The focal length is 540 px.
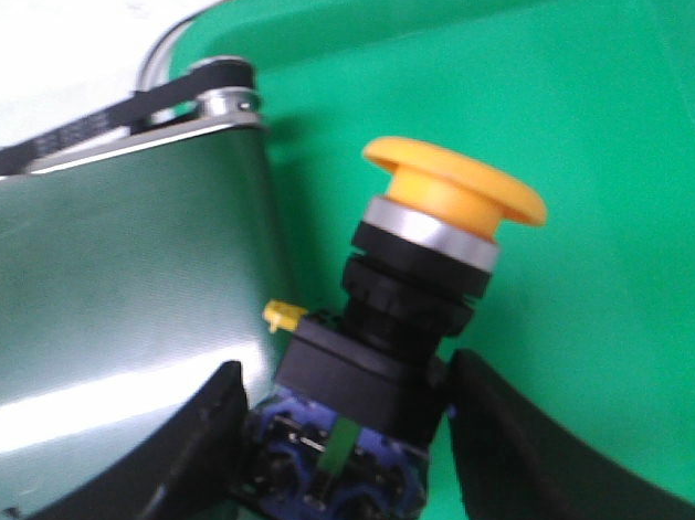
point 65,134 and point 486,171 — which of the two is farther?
point 65,134

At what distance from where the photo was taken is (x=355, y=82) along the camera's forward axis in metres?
0.273

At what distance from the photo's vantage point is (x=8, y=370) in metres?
0.178

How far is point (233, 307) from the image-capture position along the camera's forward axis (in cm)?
18.4

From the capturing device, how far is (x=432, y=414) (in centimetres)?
10.4

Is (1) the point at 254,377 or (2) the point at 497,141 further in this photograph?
(2) the point at 497,141

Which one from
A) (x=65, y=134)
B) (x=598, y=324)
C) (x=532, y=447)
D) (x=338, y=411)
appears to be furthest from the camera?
(x=598, y=324)

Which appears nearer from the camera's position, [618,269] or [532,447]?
[532,447]

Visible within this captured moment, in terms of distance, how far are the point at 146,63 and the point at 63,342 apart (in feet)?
0.533

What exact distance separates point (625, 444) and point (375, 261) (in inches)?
7.80

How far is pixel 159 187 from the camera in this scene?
190mm

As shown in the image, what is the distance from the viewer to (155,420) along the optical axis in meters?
0.177

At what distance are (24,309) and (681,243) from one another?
27.6cm

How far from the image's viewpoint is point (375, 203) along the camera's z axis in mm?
110

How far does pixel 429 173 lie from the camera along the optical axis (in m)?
0.105

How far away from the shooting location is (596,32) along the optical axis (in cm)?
27.8

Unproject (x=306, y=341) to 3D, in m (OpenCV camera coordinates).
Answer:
(-0.008, 0.016, 0.105)

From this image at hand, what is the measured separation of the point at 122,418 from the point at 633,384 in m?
0.214

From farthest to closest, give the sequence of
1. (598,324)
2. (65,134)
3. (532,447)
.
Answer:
1. (598,324)
2. (65,134)
3. (532,447)

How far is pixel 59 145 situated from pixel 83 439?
0.111 meters

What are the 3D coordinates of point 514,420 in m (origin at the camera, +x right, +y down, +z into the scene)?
(0.026, 0.025, 0.085)

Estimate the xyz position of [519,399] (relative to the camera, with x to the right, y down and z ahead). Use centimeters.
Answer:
(2.9, 2.4, 9.3)

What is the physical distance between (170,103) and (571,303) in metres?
0.195
